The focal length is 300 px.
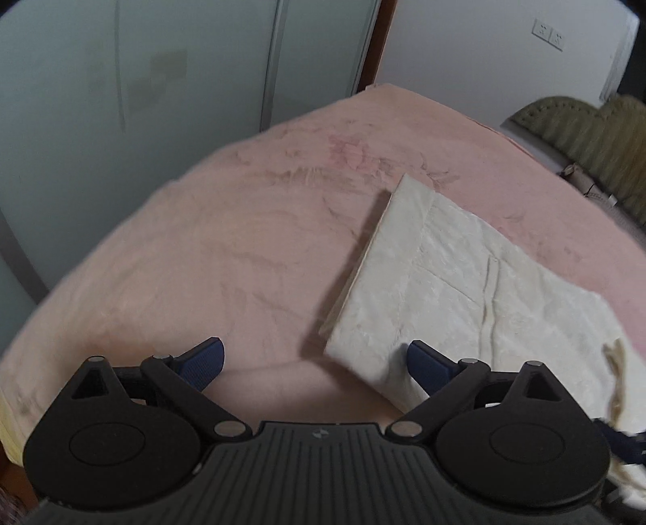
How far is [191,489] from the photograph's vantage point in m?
0.041

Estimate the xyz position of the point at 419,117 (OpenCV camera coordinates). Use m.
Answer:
(0.180, -0.282, 0.473)

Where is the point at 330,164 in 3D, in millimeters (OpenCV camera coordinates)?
(10, -104, 276)

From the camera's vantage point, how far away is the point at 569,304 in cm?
24.4

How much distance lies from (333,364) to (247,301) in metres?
0.061

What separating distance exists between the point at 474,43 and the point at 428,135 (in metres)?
1.138

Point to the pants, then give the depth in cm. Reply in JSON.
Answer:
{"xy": [456, 282], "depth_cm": 21.7}

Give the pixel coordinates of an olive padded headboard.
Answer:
(586,133)

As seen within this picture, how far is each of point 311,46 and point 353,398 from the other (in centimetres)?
102.1

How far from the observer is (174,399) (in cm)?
7.0

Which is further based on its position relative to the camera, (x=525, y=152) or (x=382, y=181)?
(x=525, y=152)

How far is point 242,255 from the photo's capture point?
7.36 inches

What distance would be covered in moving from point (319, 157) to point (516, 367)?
0.847 feet

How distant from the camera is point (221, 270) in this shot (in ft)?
0.575

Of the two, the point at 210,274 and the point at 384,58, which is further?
the point at 384,58

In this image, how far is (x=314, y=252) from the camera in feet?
0.669

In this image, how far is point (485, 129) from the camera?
22.46 inches

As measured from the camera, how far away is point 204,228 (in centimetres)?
19.2

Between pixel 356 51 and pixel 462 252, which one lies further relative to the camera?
pixel 356 51
